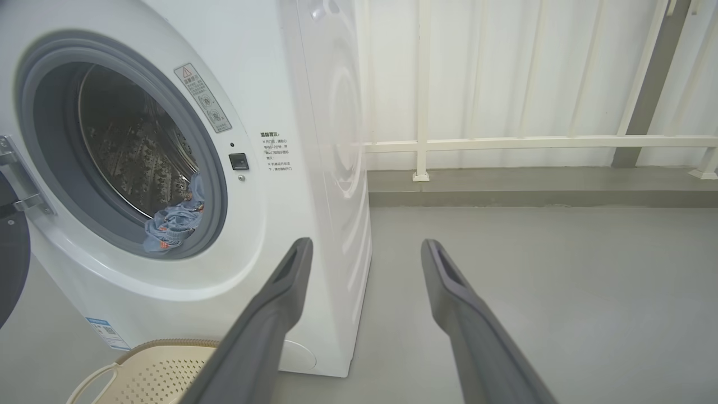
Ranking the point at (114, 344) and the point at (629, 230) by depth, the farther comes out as the point at (629, 230).
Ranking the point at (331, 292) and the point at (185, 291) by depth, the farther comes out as the point at (185, 291).
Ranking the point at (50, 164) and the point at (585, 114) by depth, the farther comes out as the point at (585, 114).
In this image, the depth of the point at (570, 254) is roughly 846 millimeters.
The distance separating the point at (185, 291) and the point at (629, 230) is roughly 1319 millimeters.
